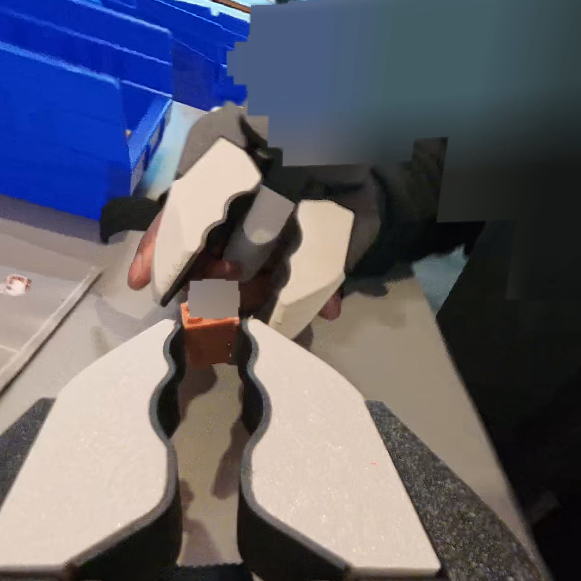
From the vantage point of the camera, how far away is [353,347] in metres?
0.330

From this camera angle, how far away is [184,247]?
0.164 meters

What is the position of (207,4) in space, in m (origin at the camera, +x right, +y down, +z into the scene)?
(-0.620, -1.895, 3.305)

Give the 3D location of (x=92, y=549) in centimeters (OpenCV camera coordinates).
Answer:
(-2.9, 3.8, 5.4)

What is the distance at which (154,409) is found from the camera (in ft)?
0.278

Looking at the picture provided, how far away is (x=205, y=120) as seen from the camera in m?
0.218

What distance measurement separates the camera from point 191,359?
137mm

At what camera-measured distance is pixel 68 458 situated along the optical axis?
2.72 inches

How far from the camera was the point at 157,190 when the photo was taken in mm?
414

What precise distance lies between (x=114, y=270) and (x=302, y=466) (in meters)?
0.255

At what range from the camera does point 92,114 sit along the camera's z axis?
284mm

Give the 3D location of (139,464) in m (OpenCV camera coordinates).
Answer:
(-0.027, 0.031, 0.070)

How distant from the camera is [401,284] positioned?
0.440 metres
